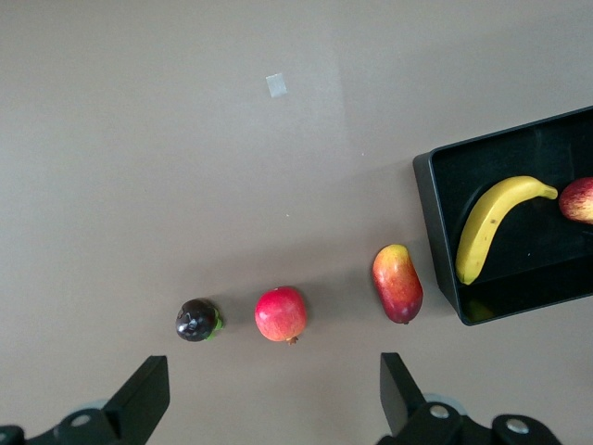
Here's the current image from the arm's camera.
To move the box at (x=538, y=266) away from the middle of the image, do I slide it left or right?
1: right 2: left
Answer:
1: right
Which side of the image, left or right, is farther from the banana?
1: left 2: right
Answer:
1: left
